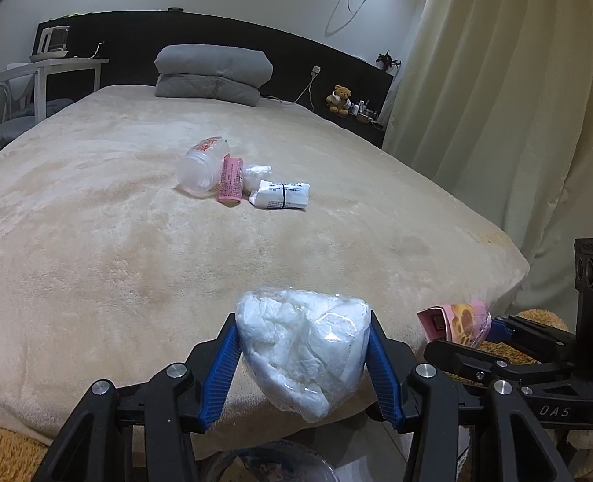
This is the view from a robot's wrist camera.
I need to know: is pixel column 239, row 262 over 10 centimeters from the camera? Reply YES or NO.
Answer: YES
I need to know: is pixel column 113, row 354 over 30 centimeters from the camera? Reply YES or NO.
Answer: NO
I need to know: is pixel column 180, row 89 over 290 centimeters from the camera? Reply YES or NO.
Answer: NO
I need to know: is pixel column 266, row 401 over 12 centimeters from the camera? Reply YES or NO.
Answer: YES
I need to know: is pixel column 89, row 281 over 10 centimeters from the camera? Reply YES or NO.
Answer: YES
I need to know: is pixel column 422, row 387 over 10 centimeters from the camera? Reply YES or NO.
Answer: NO
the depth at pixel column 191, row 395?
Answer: 6.5 centimeters
